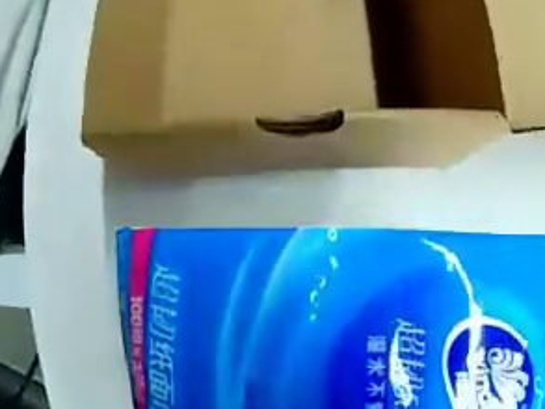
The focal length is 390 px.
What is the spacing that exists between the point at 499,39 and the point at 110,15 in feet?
0.515

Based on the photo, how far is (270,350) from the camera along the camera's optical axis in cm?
6.1

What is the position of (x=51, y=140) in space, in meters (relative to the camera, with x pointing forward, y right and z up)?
(0.224, -0.145, 0.044)

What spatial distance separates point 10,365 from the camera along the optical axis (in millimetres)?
316

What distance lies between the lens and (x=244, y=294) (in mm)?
64

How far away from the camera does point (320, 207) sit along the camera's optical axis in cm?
21.3

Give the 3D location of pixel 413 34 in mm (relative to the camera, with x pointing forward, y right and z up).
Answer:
(202, 78, 101)

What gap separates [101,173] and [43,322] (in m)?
0.102

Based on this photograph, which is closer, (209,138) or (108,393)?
(209,138)

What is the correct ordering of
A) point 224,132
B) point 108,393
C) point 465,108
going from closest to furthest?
point 224,132
point 465,108
point 108,393

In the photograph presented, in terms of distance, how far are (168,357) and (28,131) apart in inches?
9.17

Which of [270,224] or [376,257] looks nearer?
[376,257]

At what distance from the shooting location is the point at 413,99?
210 millimetres

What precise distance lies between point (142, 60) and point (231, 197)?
8.9 cm

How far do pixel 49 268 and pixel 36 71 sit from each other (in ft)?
0.448

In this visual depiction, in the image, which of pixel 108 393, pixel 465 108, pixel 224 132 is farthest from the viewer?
pixel 108 393

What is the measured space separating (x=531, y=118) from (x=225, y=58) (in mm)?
167

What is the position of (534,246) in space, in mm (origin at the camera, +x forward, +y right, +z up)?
(59, 47, -7)

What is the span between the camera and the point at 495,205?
8.24 inches

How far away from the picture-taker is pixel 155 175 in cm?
21.8

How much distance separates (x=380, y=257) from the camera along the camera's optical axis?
62mm

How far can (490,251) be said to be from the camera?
5.9cm

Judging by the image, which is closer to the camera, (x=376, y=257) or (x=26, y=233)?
(x=376, y=257)
